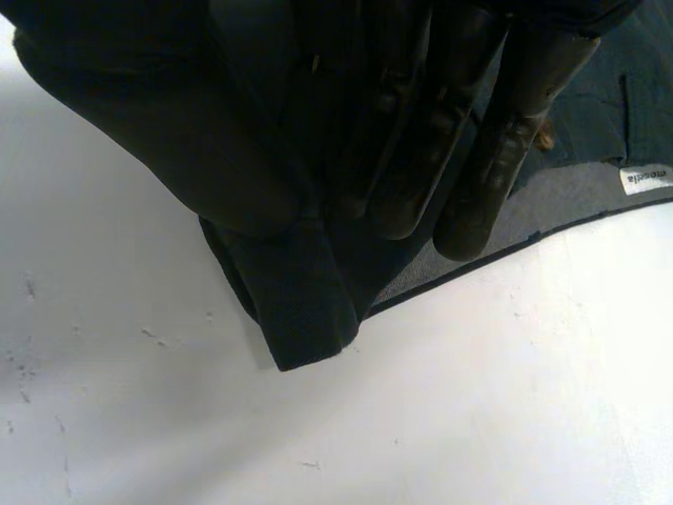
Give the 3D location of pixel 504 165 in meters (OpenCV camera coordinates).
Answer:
(0.046, -0.022, 0.111)

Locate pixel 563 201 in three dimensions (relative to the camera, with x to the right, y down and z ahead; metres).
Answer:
(0.124, -0.026, 0.221)

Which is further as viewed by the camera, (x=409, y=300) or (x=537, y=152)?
(x=537, y=152)

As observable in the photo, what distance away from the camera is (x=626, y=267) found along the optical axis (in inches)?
9.66

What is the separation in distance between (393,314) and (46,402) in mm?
110

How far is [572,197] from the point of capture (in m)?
0.225

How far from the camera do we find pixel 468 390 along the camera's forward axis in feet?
0.556

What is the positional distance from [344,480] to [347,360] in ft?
0.128

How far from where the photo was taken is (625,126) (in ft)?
0.840

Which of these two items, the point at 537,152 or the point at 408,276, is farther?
the point at 537,152

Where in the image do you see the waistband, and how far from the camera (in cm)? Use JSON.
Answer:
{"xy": [547, 210], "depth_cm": 21.3}

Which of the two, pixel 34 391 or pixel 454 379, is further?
pixel 454 379

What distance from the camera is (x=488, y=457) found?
0.170m

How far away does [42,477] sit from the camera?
4.01 inches

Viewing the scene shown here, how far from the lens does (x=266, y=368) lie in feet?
0.427

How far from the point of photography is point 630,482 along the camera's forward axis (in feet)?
0.709

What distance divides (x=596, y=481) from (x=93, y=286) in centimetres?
24.0

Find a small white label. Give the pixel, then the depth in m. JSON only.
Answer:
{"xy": [644, 179], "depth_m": 0.261}

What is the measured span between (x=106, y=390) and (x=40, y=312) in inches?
1.04
